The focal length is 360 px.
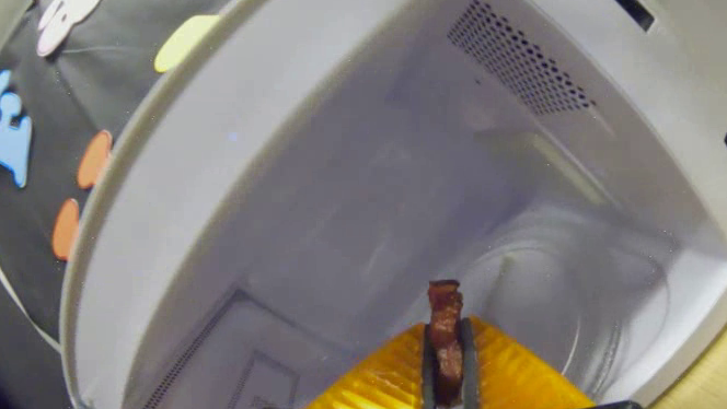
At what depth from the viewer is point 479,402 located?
0.079 metres

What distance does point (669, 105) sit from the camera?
7.3cm

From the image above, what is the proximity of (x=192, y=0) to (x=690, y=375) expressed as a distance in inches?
32.99

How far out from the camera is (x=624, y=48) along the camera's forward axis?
2.75 inches

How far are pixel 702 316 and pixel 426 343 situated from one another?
12.8cm

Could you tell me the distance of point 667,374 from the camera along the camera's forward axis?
0.327 feet

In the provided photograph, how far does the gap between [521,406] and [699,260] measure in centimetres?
12.7

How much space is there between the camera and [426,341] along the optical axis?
0.399ft

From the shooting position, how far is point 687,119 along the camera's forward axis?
0.073m

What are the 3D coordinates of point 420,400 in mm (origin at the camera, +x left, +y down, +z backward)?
(-13, 64, -85)

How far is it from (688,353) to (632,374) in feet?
0.101

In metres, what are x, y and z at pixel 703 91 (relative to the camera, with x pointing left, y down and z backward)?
(-0.108, -0.041, -0.067)

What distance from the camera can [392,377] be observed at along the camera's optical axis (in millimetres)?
99

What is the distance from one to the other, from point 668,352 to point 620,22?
0.522ft

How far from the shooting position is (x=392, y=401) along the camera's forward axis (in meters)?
0.085

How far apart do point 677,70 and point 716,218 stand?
0.234 ft

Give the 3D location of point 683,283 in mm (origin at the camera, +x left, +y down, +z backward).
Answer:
(-151, 49, -113)

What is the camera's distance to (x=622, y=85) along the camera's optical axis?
0.246 ft
